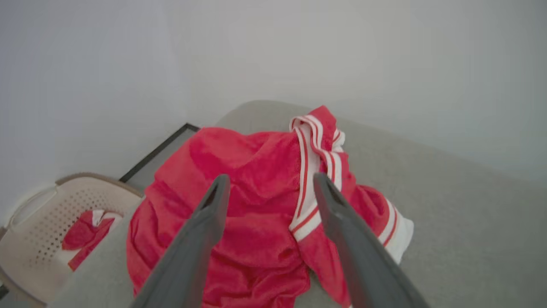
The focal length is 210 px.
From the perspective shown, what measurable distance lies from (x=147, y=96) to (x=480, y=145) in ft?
2.982

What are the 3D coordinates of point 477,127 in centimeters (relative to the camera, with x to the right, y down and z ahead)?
(45.1, -8.2, 44.0)

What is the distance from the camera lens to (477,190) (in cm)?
30.0

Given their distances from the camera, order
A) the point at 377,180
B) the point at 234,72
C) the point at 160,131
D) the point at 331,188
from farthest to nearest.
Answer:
the point at 160,131 → the point at 234,72 → the point at 377,180 → the point at 331,188

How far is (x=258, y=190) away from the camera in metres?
0.230

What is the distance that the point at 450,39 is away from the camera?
0.366m

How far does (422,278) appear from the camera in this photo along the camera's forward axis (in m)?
0.200

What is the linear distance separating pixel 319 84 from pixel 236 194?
40.1cm

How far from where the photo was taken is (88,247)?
513 millimetres

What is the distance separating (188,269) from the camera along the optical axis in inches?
2.54

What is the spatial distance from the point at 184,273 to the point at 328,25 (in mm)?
507

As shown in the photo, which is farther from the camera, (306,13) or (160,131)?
(160,131)

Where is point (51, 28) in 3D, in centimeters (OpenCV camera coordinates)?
(-42.3, -26.1, 36.6)

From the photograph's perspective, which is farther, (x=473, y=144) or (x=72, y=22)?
(x=473, y=144)

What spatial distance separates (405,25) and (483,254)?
1.297 ft

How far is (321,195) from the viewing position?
94mm

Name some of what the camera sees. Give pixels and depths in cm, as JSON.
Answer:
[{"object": "beige perforated basket", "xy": [98, 182], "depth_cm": 53.5}, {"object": "garment", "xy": [261, 170], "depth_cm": 24.0}]

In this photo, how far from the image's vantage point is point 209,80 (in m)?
0.660
